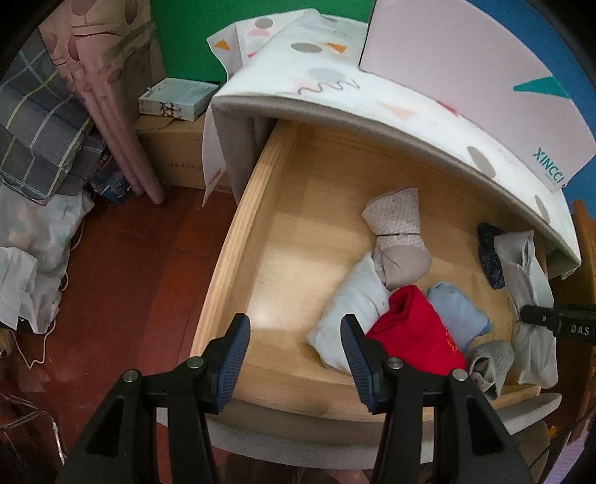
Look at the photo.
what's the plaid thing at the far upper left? grey checked fabric
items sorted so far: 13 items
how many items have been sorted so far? 13 items have been sorted so far.
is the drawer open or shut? open
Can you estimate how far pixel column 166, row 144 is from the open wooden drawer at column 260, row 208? About 430 millimetres.
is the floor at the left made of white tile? no, it's reddish-brown
